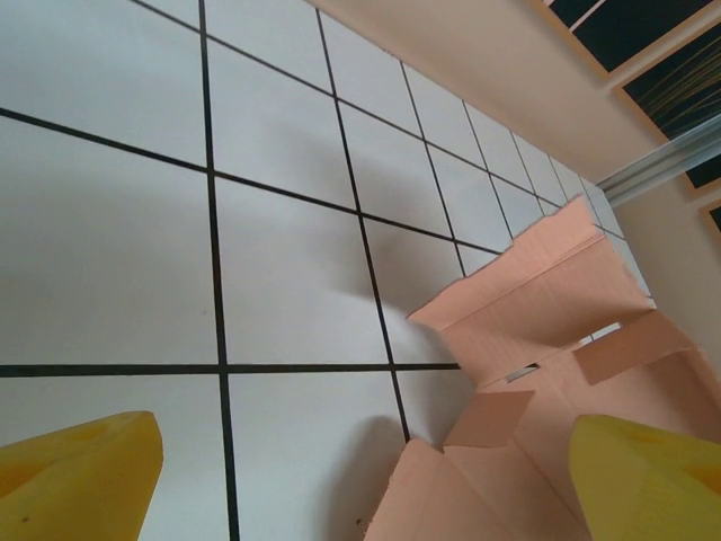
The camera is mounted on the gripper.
Q: Who is nearer to the camera, the paper box located at (541, 327) or the spot at (584, 450)?
A: The spot at (584, 450), I think.
Q: Who is nearer to the camera, the spot at (504, 187) or the spot at (622, 414)?
A: The spot at (622, 414), I think.
Q: Who is nearer to the camera, the spot at (408, 167) or the spot at (163, 398)?
A: The spot at (163, 398), I think.
